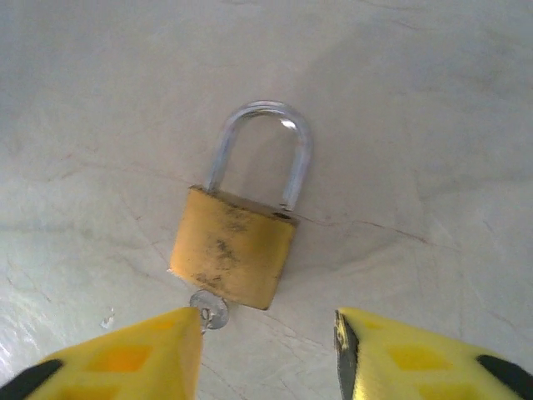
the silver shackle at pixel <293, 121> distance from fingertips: 3.2 in
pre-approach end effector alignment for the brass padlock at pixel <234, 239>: Left: 0.5 in and up: 0.0 in
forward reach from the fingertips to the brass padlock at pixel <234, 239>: 1.7 in
